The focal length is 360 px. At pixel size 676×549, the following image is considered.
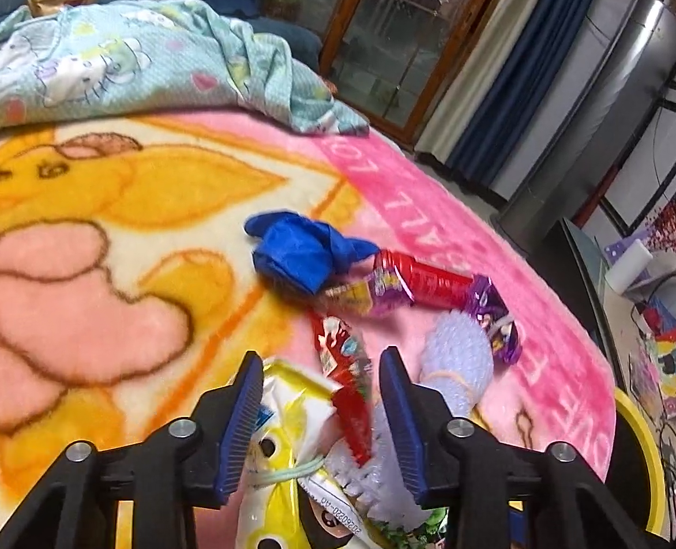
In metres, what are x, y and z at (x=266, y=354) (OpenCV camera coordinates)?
(-0.038, 0.043, 0.182)

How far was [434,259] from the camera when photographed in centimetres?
31.8

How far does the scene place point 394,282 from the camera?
21.5 centimetres

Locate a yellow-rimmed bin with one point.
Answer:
(641, 459)

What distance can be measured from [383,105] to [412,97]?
0.733 feet

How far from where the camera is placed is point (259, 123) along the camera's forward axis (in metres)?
0.38

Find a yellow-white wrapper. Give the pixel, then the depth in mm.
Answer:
(300, 516), 108 mm

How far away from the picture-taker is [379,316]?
220 millimetres

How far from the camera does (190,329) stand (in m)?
0.17

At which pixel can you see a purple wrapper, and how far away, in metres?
(496, 320), 0.244 metres

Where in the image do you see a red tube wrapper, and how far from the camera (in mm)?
(427, 280), 247 mm

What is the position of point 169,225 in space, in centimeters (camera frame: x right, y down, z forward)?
(-11.2, -3.3, 21.7)

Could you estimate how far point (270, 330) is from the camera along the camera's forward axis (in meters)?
0.19

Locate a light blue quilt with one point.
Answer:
(75, 55)

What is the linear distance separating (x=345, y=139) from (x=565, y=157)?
168.2 centimetres

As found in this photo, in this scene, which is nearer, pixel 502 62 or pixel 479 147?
pixel 502 62

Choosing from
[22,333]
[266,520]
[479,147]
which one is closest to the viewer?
[266,520]

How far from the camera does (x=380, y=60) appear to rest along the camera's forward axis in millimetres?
2142

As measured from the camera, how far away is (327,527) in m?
0.11

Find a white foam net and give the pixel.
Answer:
(456, 367)

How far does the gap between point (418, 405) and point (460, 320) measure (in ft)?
0.46

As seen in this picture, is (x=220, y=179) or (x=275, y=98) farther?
(x=275, y=98)

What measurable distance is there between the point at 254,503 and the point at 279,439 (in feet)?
0.09
